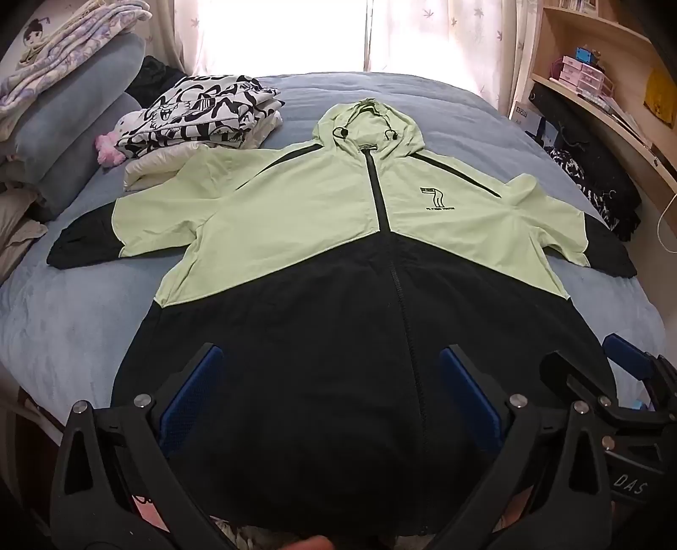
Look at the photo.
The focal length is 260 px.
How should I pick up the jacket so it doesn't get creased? Lift it gently by both shoulders and let the rest hang down smoothly.
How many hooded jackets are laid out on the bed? Just one
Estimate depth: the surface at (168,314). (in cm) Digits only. 25.8
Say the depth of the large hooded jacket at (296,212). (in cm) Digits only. 39.4
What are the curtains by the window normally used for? They are used to block or soften light and give the room privacy.
